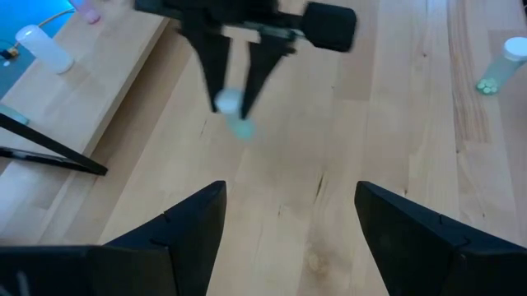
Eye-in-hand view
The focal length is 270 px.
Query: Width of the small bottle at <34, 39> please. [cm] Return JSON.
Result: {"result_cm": 3.5}
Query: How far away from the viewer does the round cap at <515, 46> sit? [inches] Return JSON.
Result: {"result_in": 10.5}
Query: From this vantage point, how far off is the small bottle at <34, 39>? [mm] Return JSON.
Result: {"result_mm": 362}
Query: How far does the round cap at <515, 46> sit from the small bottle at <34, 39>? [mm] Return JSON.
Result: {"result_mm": 579}
